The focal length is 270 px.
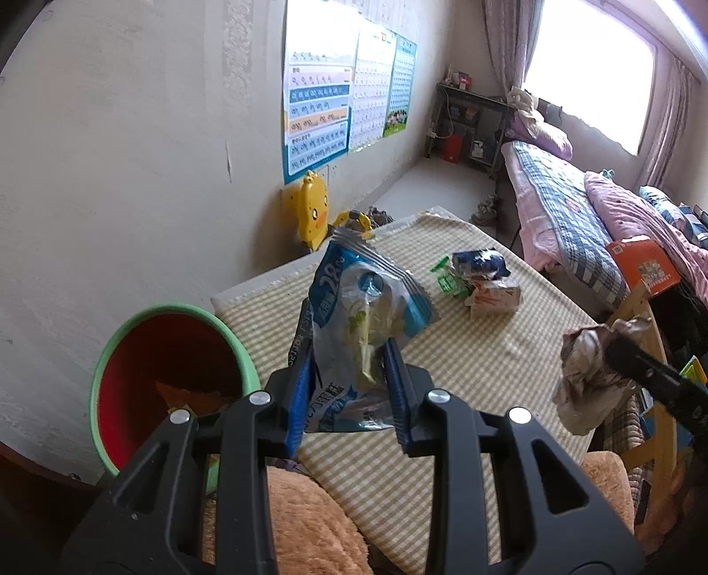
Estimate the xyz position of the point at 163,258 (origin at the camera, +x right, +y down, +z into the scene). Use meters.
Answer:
(-0.392, -0.041, 0.466)

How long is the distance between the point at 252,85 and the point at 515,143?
192.3 centimetres

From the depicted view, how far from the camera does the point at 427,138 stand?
85.83 inches

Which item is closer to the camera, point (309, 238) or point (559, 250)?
point (559, 250)

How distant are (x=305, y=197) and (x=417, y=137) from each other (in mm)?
1608

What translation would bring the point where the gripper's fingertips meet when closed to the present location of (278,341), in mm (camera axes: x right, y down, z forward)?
(-93, 45, 199)

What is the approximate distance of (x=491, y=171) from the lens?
2172 mm

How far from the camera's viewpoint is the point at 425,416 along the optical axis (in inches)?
2.87

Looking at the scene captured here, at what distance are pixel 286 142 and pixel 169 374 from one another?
2.092 feet

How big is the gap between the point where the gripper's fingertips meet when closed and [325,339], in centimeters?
2.0

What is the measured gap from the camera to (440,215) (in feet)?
1.946

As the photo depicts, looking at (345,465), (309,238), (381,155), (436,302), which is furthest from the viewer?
(381,155)

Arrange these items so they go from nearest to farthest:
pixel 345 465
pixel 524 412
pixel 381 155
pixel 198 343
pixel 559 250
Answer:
pixel 524 412, pixel 345 465, pixel 198 343, pixel 559 250, pixel 381 155

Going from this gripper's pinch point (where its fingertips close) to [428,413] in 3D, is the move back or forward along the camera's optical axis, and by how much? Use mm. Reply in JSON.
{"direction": "back", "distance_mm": 57}

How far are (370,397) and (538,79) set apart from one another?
3085 millimetres

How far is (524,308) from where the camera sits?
40.6 centimetres

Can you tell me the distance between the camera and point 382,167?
4.801 ft

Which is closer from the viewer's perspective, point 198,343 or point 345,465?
point 345,465

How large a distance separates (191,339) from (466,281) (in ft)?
1.339

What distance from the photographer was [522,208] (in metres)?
0.857

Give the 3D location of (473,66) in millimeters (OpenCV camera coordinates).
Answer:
(1175, -2066, 1853)

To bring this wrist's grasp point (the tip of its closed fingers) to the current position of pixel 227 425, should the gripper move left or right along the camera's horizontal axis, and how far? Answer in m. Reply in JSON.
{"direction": "left", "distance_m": 0.036}

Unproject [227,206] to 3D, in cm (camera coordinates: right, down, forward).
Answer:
(-29.9, -17.1, 58.7)

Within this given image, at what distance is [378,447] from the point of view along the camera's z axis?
0.804ft

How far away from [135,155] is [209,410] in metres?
0.432

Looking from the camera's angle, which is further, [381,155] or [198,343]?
[381,155]

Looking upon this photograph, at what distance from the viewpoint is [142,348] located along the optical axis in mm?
295
